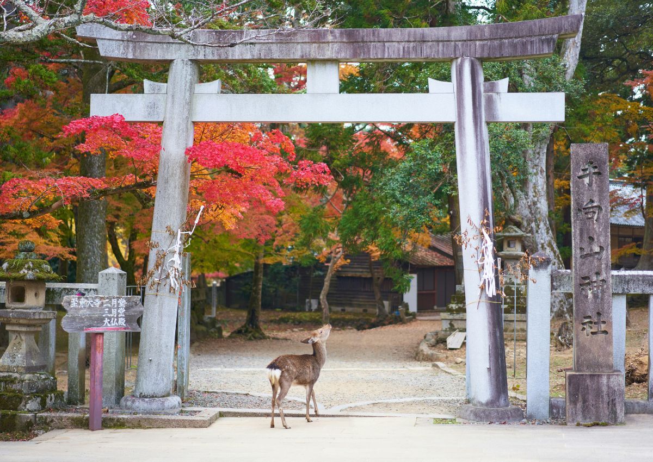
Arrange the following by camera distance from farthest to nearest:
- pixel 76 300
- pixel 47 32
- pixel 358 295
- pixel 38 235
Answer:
pixel 358 295, pixel 38 235, pixel 76 300, pixel 47 32

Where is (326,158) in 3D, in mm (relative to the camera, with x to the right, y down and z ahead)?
(-9, -2304, 20156)

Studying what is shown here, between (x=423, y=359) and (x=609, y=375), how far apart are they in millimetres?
10578

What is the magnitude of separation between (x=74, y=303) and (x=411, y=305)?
26937 millimetres

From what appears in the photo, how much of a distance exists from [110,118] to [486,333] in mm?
5751

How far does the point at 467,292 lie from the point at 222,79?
833 centimetres

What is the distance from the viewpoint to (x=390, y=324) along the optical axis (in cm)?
2919

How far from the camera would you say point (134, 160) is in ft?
35.6

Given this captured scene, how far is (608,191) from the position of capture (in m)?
7.80

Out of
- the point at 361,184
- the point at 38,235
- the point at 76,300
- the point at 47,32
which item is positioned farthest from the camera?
the point at 361,184

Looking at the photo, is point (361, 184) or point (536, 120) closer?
point (536, 120)

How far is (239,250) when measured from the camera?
70.8 ft

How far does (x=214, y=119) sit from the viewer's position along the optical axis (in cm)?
871

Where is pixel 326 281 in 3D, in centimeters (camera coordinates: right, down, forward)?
(-1, 222, 2756)

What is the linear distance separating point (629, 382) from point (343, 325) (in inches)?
804

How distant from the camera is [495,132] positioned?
15.2m

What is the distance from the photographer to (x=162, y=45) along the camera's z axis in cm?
859

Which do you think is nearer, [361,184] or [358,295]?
[361,184]

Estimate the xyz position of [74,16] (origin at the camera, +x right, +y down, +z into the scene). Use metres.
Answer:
(-2.53, -2.15, 6.32)

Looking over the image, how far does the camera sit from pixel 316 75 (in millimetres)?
8586

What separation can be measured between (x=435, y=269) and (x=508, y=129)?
19151mm

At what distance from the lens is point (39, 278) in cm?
822

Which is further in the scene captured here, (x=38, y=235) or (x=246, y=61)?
(x=38, y=235)
